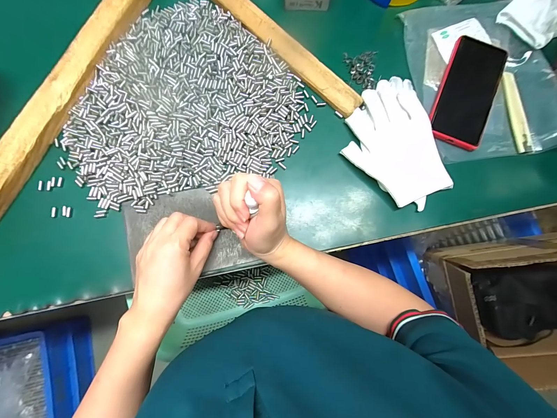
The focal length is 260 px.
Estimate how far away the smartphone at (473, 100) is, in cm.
36.8
